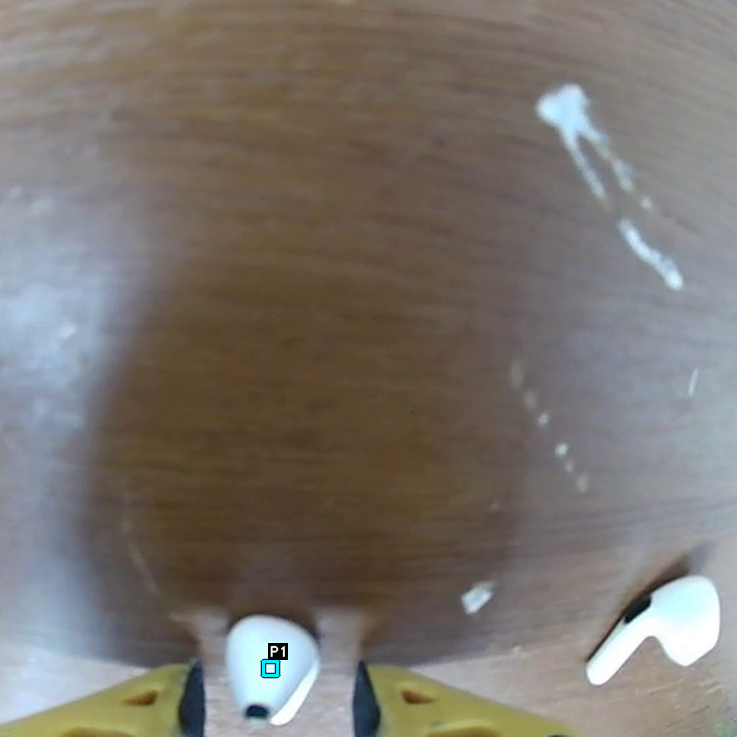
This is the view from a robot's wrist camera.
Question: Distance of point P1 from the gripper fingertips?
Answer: roughly 1.4 centimetres

